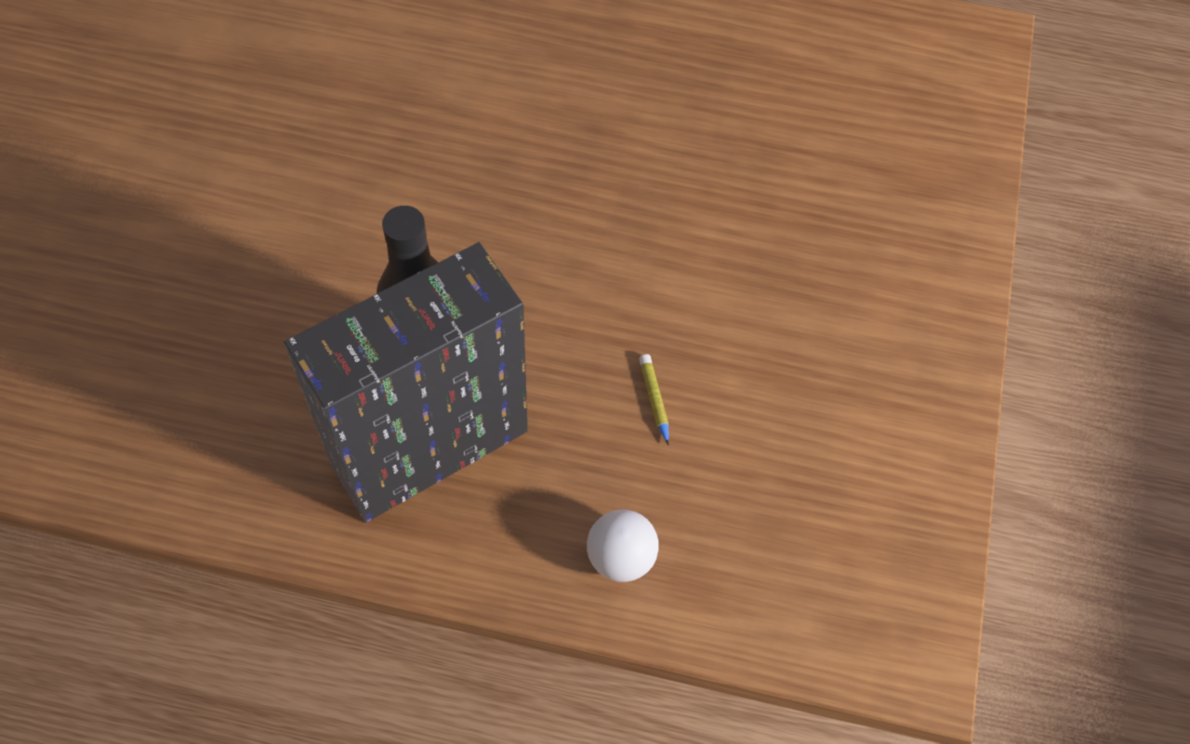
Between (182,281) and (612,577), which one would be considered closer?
(612,577)

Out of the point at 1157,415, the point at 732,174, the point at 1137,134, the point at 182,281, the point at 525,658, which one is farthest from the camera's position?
the point at 1137,134

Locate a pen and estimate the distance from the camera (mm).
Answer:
(654, 395), 1088 mm

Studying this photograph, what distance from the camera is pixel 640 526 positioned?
0.99 meters

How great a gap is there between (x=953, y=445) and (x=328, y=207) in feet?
1.98

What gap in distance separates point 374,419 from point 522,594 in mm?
209

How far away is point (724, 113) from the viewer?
124.5cm

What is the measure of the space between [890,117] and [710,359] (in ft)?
1.09

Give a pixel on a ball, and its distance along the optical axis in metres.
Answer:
(622, 545), 0.977 metres

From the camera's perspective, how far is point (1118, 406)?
72.44 inches

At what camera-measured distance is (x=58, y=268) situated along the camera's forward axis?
1.14 metres

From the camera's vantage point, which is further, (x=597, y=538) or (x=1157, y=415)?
(x=1157, y=415)

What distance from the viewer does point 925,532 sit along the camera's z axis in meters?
1.05

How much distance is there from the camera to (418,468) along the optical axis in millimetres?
1010

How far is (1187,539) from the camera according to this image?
5.735 feet

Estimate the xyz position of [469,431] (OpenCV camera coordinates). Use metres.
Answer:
(-0.100, 0.047, 1.009)

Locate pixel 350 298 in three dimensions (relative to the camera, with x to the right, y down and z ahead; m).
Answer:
(-0.219, -0.066, 1.135)

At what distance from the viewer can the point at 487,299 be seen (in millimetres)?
888

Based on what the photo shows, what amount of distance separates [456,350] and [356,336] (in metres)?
0.07
